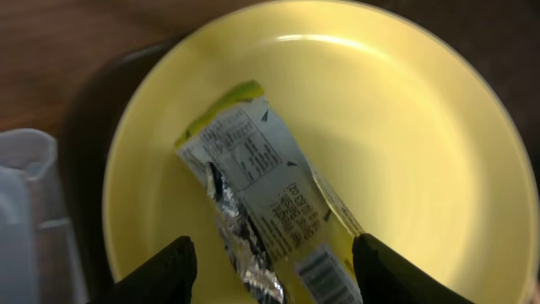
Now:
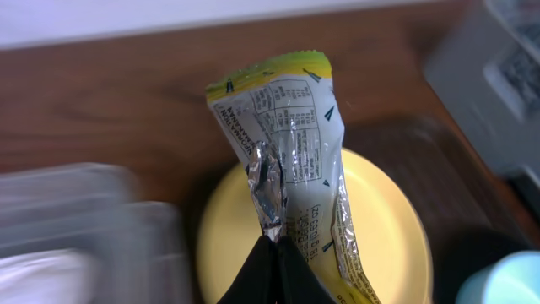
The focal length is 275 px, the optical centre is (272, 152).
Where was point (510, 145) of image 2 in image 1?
out of view
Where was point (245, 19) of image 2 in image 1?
out of view
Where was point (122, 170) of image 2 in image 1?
out of view
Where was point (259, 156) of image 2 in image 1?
moved
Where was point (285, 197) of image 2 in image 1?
moved
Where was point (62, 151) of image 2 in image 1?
out of view
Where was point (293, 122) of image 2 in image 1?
moved
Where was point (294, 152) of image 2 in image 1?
moved
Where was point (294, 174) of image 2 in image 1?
moved
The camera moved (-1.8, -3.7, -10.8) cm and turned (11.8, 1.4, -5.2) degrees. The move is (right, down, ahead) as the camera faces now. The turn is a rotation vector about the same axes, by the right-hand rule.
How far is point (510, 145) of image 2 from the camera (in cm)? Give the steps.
Same point in image 1: out of view, so can't triangulate
Depth by eye ≈ 27.2 cm
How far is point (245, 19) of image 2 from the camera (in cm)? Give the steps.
Same point in image 1: out of view, so can't triangulate
Depth by eye ≈ 37.1 cm
